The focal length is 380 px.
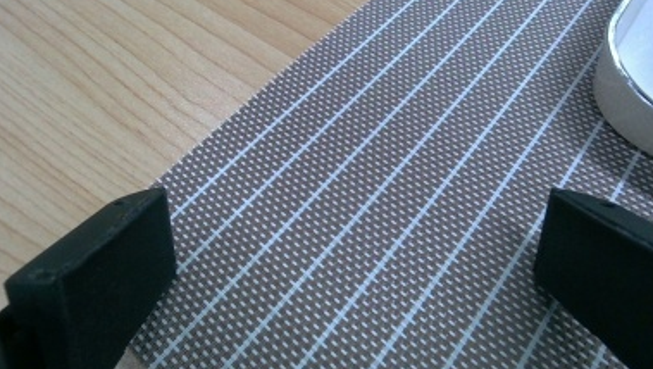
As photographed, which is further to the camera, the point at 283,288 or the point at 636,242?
the point at 283,288

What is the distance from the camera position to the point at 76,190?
0.11 meters

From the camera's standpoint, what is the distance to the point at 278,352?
0.09 metres

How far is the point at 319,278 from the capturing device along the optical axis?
9.5 centimetres

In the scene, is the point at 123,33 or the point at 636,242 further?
the point at 123,33

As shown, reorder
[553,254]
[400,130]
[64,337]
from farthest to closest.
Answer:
[400,130] > [553,254] > [64,337]

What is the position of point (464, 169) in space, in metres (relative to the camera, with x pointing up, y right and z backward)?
(0.004, 0.040, -0.109)

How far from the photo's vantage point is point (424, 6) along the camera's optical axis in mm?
141

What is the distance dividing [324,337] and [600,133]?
0.335 feet

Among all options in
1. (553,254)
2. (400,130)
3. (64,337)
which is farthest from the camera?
(400,130)

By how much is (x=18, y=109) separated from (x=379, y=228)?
0.400 ft

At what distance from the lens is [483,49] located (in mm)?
131

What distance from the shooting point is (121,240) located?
0.07 metres

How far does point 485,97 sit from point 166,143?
0.334 ft

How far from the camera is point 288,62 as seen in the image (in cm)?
12.8

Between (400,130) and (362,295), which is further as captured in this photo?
(400,130)

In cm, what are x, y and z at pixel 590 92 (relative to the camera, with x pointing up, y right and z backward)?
(3.0, 8.6, -12.2)

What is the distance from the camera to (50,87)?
123 millimetres

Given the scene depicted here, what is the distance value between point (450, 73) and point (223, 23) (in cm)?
8.4

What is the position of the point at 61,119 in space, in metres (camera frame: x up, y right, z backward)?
(0.021, -0.085, -0.117)

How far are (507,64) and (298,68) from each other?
7.1cm

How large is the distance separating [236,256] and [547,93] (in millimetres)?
109

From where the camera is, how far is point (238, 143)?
4.46 inches
